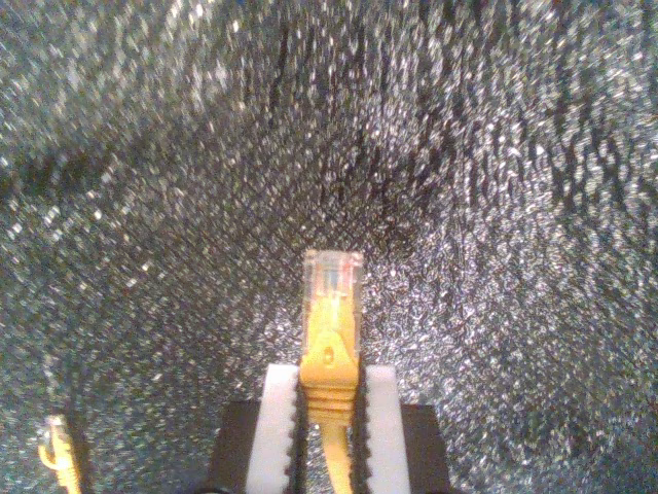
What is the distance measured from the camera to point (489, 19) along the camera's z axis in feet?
1.007

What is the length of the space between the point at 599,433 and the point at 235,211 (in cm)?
22.7

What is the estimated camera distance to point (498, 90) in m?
0.314

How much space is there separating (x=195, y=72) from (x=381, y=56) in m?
0.093

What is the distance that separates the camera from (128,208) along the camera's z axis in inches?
12.79

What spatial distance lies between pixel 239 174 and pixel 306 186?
0.035m

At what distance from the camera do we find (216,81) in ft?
1.028

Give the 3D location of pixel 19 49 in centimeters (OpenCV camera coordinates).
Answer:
(-15.7, -9.6, 31.2)

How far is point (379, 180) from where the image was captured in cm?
32.2

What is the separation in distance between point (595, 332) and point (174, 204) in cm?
23.0

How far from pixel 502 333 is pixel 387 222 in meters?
0.085

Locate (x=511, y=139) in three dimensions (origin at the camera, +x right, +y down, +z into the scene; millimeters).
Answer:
(88, -53, 318)

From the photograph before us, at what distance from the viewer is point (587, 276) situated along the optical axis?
1.073 ft

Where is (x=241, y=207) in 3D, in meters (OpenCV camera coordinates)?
(-0.049, -0.019, 0.324)

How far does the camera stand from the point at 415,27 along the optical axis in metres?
0.309

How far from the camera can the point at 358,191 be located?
323 millimetres

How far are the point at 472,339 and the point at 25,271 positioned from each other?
0.785ft

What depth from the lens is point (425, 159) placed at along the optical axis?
32.1cm
